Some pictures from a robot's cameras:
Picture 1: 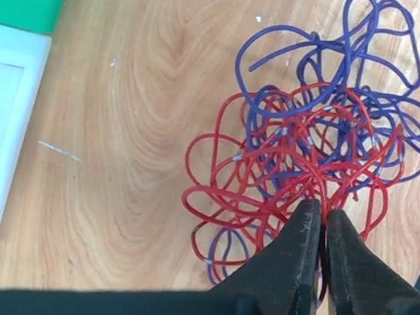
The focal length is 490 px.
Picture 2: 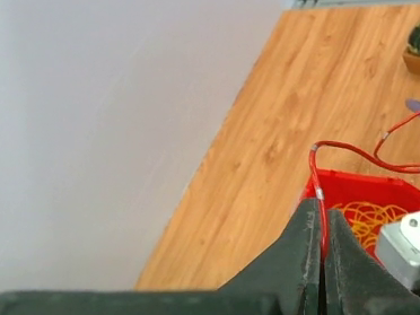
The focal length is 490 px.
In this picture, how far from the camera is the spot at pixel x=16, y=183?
Close to 73.2 cm.

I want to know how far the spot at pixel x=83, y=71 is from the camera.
77.5 cm from the camera.

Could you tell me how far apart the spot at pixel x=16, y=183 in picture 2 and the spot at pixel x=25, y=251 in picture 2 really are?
Straight line: 9.7 cm.

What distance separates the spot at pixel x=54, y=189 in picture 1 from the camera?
Close to 28.2 cm.

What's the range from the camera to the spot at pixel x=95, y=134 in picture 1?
Estimated at 27.2 cm.

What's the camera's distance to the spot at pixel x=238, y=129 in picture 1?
26.3 cm, roughly.

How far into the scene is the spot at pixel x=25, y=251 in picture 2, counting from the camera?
75.1 cm or so.

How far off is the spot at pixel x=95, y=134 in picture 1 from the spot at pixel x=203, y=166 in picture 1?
Estimated: 5.7 cm.

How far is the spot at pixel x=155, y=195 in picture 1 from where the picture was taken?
Approximately 27.6 cm.

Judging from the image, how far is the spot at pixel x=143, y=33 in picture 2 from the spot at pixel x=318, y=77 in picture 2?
Straight line: 31.5 cm.

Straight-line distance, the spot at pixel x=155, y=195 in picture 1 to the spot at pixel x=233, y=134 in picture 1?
My estimate is 5.4 cm.

